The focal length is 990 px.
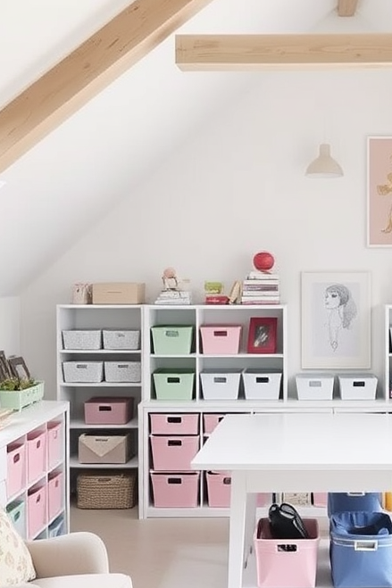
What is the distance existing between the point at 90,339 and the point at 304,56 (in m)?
2.93

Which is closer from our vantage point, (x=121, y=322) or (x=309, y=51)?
(x=309, y=51)

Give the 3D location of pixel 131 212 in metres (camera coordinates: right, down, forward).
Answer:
(-0.43, -0.55, 6.86)

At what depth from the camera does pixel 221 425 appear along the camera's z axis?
16.8 feet

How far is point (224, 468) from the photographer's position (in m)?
3.95

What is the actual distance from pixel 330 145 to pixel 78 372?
89.3 inches

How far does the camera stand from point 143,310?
256 inches

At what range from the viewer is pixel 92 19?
3912 millimetres

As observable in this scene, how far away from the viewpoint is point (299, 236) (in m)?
6.73

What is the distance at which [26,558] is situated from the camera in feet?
11.8

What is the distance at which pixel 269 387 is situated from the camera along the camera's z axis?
21.2 ft

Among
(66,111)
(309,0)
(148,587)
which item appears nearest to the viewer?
(66,111)

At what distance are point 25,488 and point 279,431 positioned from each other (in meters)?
1.24

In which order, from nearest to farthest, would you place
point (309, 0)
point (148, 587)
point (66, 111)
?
1. point (66, 111)
2. point (148, 587)
3. point (309, 0)

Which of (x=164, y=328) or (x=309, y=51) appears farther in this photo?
(x=164, y=328)

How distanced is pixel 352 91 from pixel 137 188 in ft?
5.22

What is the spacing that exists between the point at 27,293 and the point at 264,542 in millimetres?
3294

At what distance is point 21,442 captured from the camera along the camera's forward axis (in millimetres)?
4823

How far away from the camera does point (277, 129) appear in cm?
672

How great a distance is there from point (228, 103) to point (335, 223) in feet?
3.55

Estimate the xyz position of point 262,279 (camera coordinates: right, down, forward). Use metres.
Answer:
(0.43, -0.09, 6.50)

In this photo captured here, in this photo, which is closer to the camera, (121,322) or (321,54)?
(321,54)

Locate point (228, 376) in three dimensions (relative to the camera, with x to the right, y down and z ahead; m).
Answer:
(0.21, 0.53, 6.44)
